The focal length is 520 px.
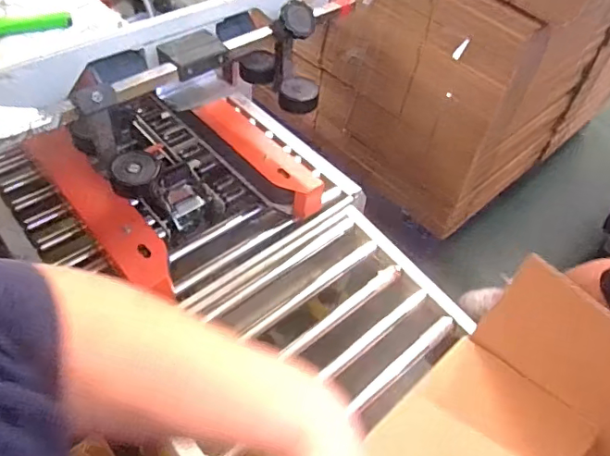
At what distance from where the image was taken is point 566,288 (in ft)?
1.31

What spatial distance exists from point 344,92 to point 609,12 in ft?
2.43

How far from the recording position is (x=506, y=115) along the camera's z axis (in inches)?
51.78

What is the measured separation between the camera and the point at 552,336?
0.43 metres

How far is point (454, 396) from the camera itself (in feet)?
1.60

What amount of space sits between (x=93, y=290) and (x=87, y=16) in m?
0.64

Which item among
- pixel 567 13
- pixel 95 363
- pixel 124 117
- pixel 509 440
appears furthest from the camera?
pixel 124 117

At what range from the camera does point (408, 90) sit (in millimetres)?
1420

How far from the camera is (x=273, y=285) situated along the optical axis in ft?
3.70

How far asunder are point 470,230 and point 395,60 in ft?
2.85

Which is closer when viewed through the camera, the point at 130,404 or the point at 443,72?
the point at 130,404

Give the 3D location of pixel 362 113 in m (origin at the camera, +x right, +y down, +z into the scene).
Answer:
(0.176, -0.354, 1.588)

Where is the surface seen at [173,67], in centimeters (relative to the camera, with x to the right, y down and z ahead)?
(-20.3, -25.1, 79.9)

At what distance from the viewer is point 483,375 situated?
47.9cm

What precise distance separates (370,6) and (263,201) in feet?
2.06

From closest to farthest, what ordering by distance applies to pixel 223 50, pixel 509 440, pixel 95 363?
pixel 95 363, pixel 509 440, pixel 223 50

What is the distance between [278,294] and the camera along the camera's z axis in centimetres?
113.8

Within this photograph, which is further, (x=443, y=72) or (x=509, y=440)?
(x=443, y=72)

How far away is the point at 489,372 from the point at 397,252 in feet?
2.22

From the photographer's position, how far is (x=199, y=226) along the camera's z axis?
1165 millimetres

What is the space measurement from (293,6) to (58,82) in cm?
39.3

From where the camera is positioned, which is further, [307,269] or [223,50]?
[307,269]

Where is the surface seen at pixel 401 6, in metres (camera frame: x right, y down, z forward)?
(0.248, -0.573, 1.321)
